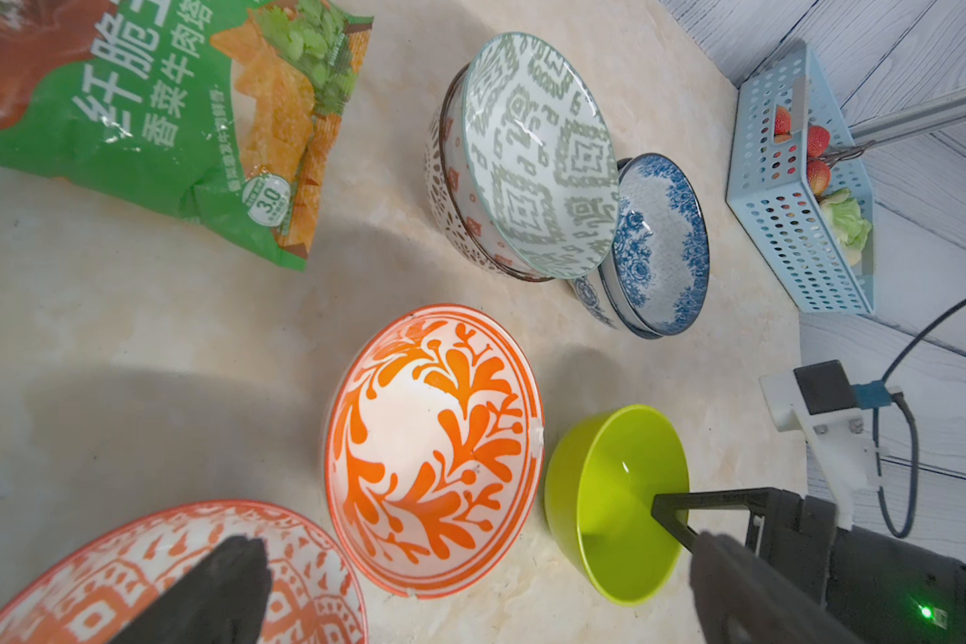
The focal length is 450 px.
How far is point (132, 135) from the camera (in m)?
0.15
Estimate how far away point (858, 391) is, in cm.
26.4
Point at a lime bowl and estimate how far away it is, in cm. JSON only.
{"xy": [618, 462], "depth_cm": 32.2}
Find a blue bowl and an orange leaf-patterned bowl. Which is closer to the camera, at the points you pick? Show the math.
Blue bowl: pixel (658, 259), depth ≈ 35.1 cm
Orange leaf-patterned bowl: pixel (432, 459), depth ≈ 23.8 cm
Depths: 23.8 < 35.1
Closer: orange leaf-patterned bowl
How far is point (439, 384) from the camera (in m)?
0.24
